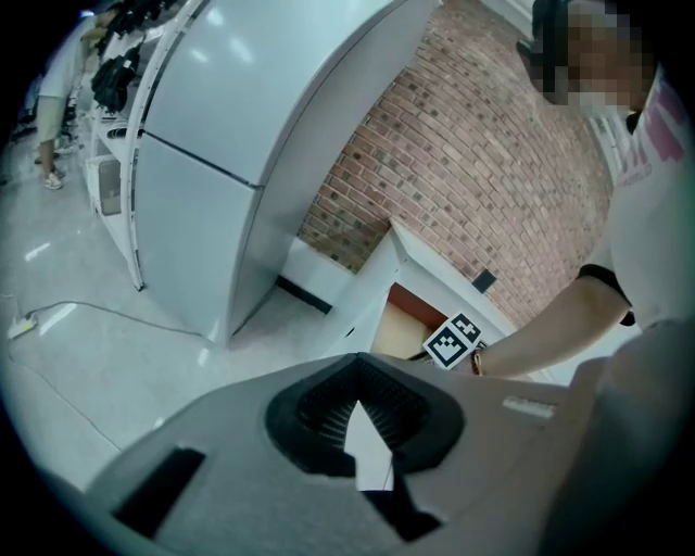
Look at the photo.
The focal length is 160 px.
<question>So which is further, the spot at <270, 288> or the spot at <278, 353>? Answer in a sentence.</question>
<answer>Of the two, the spot at <270, 288> and the spot at <278, 353>, the farther is the spot at <270, 288>.</answer>
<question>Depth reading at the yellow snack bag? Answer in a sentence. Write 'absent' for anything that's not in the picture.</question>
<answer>absent</answer>
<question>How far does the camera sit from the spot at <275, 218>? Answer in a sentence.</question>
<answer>The spot at <275, 218> appears at a camera distance of 46.3 cm.</answer>
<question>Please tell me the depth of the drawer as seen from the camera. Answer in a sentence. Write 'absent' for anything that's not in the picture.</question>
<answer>The depth of the drawer is 53.3 cm.</answer>
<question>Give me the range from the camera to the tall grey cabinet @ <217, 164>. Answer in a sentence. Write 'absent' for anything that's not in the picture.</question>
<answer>The depth of the tall grey cabinet @ <217, 164> is 22.8 cm.</answer>
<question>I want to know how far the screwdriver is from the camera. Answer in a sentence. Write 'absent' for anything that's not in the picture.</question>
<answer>absent</answer>
